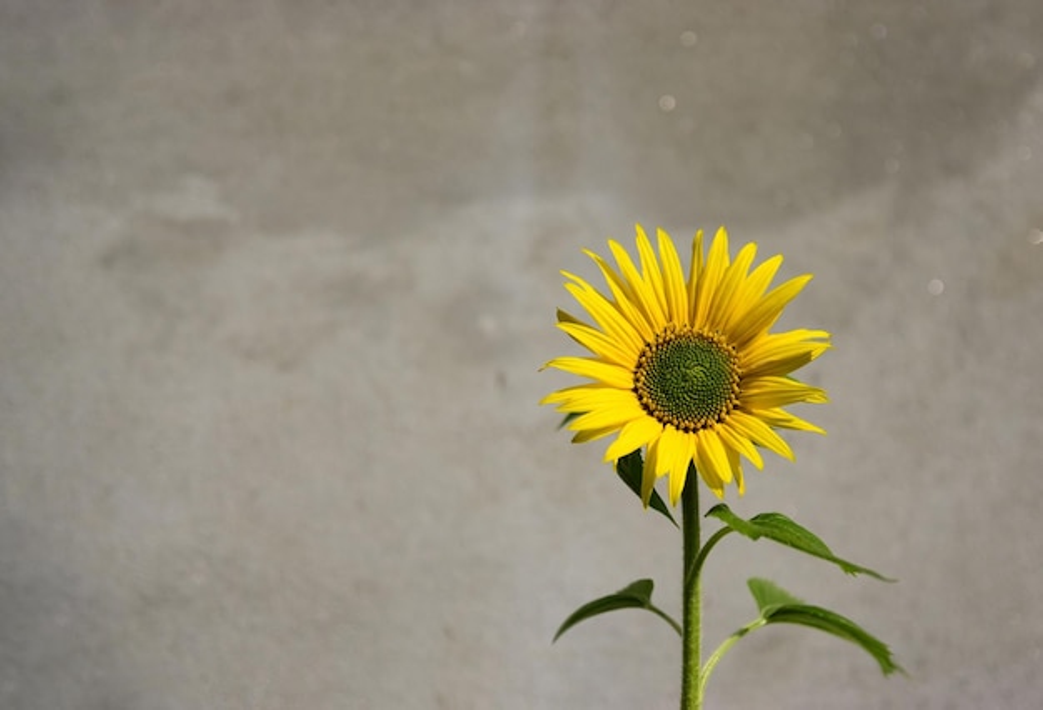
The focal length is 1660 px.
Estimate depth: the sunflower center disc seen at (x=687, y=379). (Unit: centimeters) 79.9 centimeters
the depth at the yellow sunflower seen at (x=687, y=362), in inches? 32.0 inches
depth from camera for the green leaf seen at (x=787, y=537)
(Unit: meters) 0.761 meters
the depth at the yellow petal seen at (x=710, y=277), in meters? 0.823 meters
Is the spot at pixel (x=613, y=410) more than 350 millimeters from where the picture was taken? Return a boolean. true
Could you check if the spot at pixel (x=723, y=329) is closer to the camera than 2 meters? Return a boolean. true
